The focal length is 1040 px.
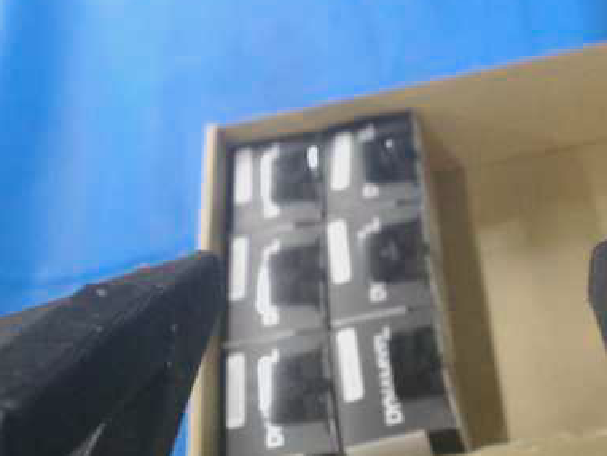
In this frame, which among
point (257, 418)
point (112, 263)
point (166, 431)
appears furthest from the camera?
point (112, 263)

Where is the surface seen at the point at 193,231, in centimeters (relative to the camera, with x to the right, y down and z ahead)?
(-6.2, 0.2, 58.9)

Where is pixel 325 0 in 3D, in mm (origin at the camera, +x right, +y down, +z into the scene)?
(15, -148, 679)

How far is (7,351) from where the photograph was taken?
10.7 cm

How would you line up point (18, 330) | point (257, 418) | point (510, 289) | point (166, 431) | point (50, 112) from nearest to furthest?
point (18, 330) → point (166, 431) → point (257, 418) → point (510, 289) → point (50, 112)

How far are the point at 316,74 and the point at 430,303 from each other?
235 mm

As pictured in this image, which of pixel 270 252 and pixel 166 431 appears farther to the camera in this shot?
pixel 270 252

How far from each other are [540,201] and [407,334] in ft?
0.439

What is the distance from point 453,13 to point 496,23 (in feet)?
0.098

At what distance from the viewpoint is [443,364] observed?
42.9 cm

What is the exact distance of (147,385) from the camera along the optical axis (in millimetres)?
133

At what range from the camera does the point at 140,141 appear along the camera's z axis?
64.8cm

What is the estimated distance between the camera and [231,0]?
707mm

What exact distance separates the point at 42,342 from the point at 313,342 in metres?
0.345

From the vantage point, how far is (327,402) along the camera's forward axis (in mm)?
431

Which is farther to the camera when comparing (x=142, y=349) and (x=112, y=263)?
(x=112, y=263)

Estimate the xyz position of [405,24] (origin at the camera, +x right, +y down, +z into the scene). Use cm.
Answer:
(6.3, -12.6, 64.4)

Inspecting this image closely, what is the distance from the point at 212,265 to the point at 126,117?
1.726 ft

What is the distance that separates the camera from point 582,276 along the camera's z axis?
0.498m

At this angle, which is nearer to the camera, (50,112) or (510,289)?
(510,289)

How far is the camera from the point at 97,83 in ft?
2.275

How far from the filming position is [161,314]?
0.432ft

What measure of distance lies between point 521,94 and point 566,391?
15.2 centimetres
